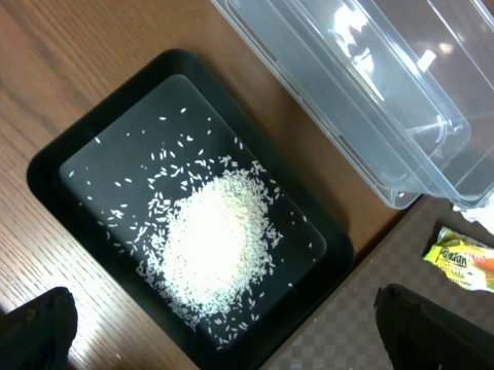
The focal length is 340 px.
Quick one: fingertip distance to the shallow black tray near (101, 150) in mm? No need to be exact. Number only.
268
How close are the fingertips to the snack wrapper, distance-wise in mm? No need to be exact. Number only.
418
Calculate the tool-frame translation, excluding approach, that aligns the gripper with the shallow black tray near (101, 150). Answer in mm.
119 to the left; 40 down
